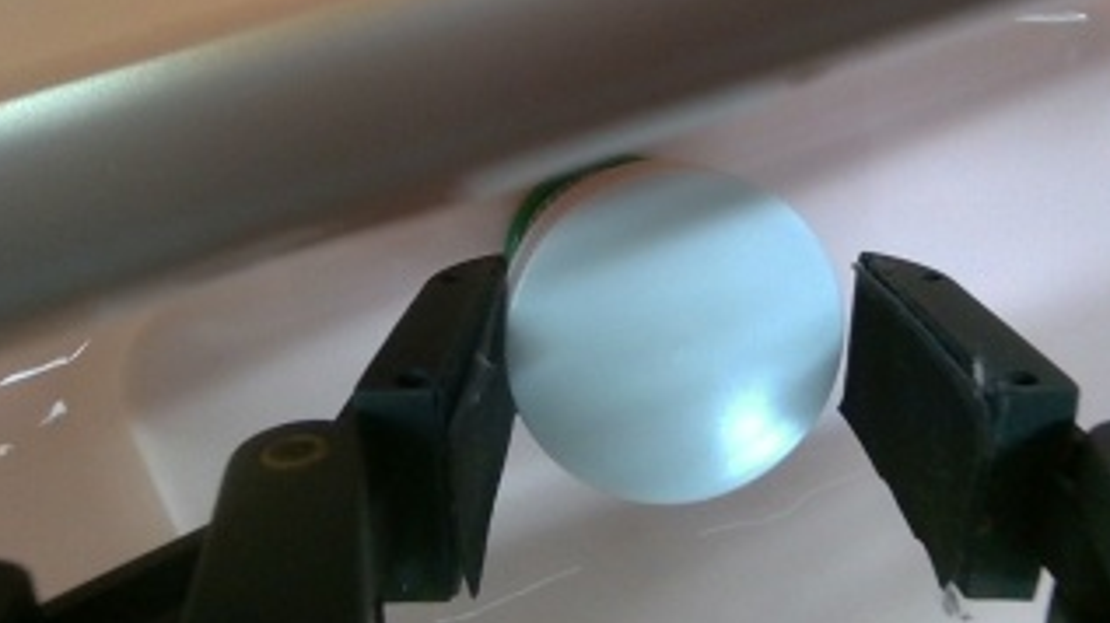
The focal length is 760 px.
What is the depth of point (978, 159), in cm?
14.6
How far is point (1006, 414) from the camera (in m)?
0.07
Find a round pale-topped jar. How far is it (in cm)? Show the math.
Location: (674, 334)
Opposite edges: (509, 332), (842, 332)
Size in the image = 842 - 509 = 333 px
Actual size: about 3.7 cm
Distance = focal length * actual size / size in the image = 760 * 3.7 / 333 = 8.4 cm
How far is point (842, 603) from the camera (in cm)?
15.9
